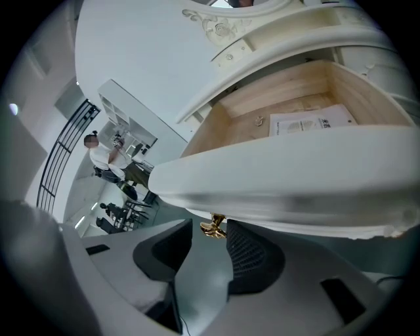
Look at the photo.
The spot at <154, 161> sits 1.214m from the camera.
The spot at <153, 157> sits 1.200m from the camera.
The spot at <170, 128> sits 1.326m from the camera.
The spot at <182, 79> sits 0.581m from the camera.
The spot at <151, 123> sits 1.160m from the camera.
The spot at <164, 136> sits 1.283m from the camera.
